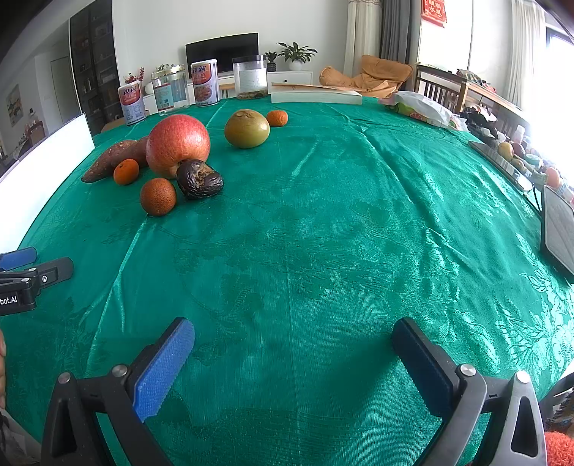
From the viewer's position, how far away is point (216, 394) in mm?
85

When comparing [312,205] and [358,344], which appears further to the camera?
[312,205]

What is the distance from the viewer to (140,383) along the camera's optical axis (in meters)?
0.053

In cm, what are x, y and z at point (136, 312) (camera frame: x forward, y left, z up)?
(11.4, 9.2, -4.6)

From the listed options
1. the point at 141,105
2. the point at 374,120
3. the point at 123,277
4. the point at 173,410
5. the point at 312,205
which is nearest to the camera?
the point at 173,410

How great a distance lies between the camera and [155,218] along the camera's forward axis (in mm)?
178

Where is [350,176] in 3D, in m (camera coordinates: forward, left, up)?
(0.215, -0.061, 0.055)

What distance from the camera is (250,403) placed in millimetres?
83

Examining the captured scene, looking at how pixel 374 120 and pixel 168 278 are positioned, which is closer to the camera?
pixel 168 278

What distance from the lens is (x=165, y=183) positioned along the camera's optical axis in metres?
0.170

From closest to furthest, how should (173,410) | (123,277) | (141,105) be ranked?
(173,410) → (123,277) → (141,105)

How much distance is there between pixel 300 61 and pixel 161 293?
2965mm

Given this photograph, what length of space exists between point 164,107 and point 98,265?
0.510m

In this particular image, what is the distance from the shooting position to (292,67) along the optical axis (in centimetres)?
227.4

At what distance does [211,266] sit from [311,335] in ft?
0.242

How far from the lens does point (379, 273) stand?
13.3 cm

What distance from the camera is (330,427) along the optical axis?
7.3cm

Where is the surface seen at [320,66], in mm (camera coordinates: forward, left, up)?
(2303, -384, 2048)

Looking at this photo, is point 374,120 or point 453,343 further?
point 374,120

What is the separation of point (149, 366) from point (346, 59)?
3048 millimetres

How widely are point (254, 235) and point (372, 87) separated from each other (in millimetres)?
1863

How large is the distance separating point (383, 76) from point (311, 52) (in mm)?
989

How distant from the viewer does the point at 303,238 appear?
155 mm
